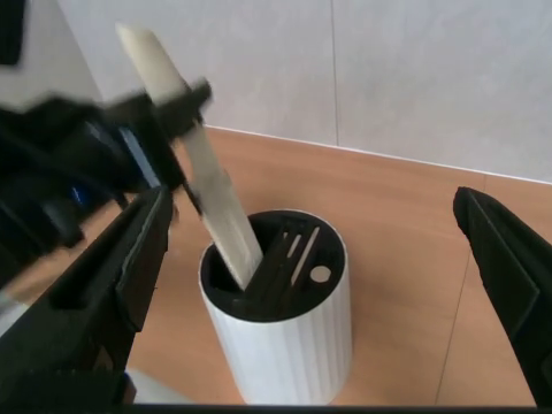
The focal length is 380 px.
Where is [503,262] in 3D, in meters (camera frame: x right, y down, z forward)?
(0.058, 0.014, 0.093)

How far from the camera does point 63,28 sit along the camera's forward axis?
103.3 centimetres

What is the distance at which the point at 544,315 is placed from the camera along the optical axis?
3.07 inches

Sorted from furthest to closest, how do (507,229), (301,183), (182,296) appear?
(301,183) > (182,296) > (507,229)

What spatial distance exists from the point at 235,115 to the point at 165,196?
2.890 ft

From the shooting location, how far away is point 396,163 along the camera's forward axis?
810 millimetres

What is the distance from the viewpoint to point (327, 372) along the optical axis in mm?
388

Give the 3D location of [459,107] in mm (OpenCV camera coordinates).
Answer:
(344, -187, 690)

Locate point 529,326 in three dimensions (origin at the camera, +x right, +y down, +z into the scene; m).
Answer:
(0.058, 0.027, 0.084)

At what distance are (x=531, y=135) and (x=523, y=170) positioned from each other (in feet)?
0.25

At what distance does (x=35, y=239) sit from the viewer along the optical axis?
8.75 inches

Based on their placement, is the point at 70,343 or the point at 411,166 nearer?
the point at 70,343

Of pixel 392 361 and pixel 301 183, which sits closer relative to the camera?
pixel 392 361

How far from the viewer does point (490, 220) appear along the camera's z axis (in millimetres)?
102

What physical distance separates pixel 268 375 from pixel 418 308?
271 millimetres

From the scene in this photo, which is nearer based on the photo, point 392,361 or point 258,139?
point 392,361

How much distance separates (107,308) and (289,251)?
12.19 inches

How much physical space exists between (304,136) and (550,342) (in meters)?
0.85

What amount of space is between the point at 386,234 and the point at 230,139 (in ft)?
1.67

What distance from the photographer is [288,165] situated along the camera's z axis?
869 mm

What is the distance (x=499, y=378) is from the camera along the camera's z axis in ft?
1.46

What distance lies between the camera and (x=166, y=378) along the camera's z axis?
511 millimetres

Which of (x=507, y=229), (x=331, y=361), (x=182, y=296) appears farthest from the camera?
(x=182, y=296)
